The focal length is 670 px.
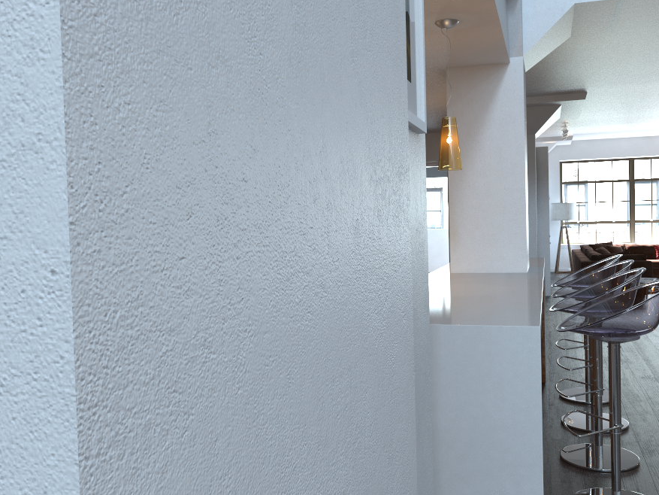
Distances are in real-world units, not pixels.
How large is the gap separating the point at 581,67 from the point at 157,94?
26.6 feet

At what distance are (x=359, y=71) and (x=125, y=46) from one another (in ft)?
1.16

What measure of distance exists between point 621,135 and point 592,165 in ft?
4.03

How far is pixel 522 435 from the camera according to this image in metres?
2.69

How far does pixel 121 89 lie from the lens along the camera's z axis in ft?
0.86

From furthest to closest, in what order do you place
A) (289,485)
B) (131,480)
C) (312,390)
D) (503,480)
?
(503,480) → (312,390) → (289,485) → (131,480)

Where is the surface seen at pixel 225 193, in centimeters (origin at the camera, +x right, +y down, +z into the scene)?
(-5, -3, 34)

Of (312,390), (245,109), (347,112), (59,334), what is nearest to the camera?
(59,334)

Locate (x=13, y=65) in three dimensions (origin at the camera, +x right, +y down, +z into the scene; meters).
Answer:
(-0.11, -0.06, 0.24)

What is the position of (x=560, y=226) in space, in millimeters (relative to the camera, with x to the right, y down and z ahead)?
(5420, -501, 15461)

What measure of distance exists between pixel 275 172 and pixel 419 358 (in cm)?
103

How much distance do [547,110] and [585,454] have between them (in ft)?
23.3

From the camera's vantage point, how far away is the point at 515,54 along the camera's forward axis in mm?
5117

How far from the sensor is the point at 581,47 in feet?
21.8

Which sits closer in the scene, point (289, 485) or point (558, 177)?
point (289, 485)

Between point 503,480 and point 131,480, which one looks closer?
point 131,480

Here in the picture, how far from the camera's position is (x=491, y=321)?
111 inches

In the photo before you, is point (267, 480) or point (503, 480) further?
point (503, 480)

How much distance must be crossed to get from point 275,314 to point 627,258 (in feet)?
36.8

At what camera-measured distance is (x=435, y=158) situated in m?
9.27

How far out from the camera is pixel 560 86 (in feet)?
28.5

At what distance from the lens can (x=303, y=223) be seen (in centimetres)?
45

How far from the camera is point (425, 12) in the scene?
3.85m
